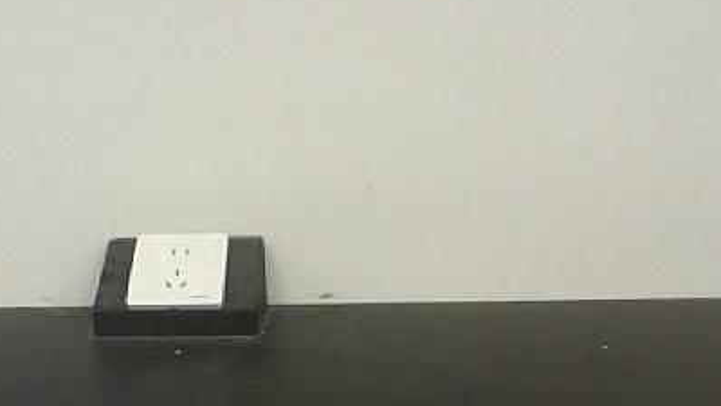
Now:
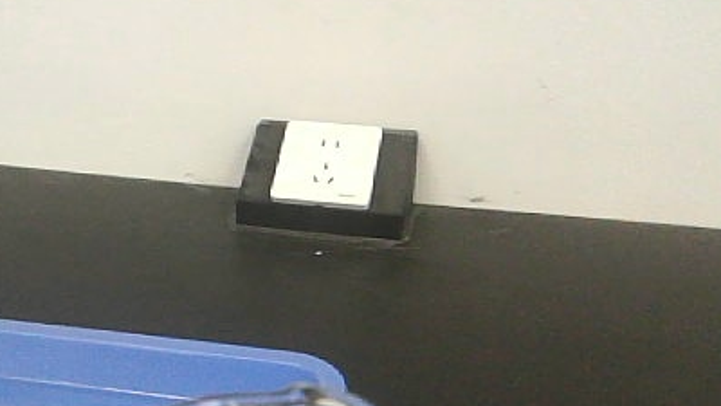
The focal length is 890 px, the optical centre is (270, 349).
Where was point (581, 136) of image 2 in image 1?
[411, 228]
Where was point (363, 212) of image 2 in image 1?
[217, 310]
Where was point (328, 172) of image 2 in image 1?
[181, 277]
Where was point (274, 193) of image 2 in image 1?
[130, 301]
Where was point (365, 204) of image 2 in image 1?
[218, 303]
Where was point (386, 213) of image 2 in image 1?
[240, 310]
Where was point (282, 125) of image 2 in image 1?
[132, 240]
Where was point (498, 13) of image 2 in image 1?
[321, 124]
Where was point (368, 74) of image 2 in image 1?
[210, 188]
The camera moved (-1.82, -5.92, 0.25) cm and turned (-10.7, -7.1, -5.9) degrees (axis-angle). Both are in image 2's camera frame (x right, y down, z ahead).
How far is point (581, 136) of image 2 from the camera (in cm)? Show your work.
Same point in image 1: (411, 228)
Lens distortion: small
Corrected for the turn = (411, 228) rotated by (10.7, 7.1, 5.9) degrees = (558, 69)
Disparity in y = 69 − 136 = -67 px
Pixels from centre = 69 − 349 = -280 px
Depth = (focal length × move down − pixels from centre × move ahead) ÷ disparity = (890 × (-5.92) − (-280) × 0.25) ÷ (-67) = (-5268.8 − (-70)) ÷ (-67) = -5198.8 ÷ (-67) = 77.6 cm
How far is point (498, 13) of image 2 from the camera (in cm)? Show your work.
Same point in image 1: (321, 124)
Lens distortion: small
Corrected for the turn = (321, 124) rotated by (10.7, 7.1, 5.9) degrees = (475, -56)
Disparity in y = -56 − 13 = -69 px
Pixels from centre = -56 − 349 = -405 px
Depth = (focal length × move down − pixels from centre × move ahead) ÷ disparity = (890 × (-5.92) − (-405) × 0.25) ÷ (-69) = (-5268.8 − (-101.25)) ÷ (-69) = -5167.55 ÷ (-69) = 74.9 cm
